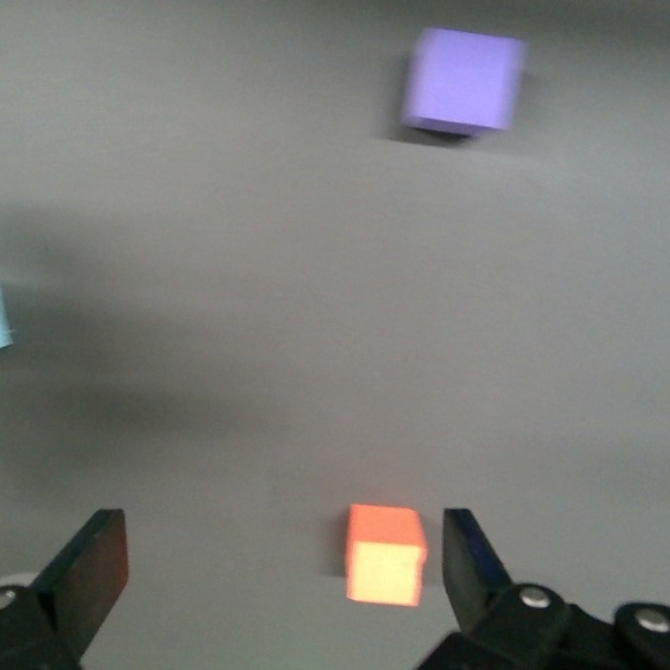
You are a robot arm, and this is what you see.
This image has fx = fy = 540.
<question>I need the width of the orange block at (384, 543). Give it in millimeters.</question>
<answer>71 mm</answer>
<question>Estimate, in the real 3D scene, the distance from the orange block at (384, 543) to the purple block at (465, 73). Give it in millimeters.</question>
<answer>393 mm</answer>
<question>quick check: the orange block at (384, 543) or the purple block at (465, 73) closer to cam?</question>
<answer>the purple block</answer>
